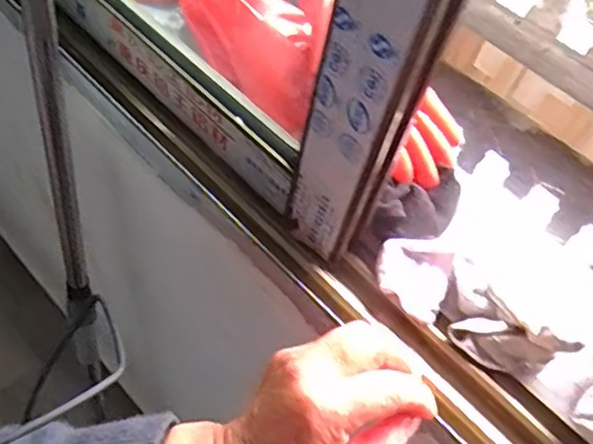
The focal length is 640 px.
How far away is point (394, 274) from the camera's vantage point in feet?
1.50

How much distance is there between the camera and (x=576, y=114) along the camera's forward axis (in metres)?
1.88

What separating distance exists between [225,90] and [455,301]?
0.22 meters

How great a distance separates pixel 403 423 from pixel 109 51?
40.6 cm

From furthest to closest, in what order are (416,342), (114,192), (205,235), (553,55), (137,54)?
1. (553,55)
2. (205,235)
3. (114,192)
4. (137,54)
5. (416,342)

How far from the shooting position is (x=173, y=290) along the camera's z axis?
788 millimetres

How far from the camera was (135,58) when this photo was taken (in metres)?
0.54

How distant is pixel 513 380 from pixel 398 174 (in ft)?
0.53

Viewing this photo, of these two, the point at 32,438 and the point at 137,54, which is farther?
the point at 137,54

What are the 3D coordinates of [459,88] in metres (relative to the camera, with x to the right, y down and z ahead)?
(0.486, -0.405, 1.992)

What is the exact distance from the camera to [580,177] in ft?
6.12

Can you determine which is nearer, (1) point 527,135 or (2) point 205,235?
(2) point 205,235

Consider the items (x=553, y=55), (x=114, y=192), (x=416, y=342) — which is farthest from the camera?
(x=553, y=55)

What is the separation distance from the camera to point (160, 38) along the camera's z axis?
1.531 feet

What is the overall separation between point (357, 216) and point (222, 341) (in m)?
0.48

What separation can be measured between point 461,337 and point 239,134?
21.3 cm

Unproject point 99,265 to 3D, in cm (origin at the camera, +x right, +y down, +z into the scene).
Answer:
(-23.0, 5.1, 72.8)

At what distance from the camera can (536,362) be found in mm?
443

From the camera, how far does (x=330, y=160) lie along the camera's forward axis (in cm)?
40.5

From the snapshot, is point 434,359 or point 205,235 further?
point 205,235

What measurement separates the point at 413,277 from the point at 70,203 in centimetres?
32.0

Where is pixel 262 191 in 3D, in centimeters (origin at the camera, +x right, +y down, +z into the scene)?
(-2.7, -2.3, 48.9)

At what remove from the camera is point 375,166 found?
1.234 feet
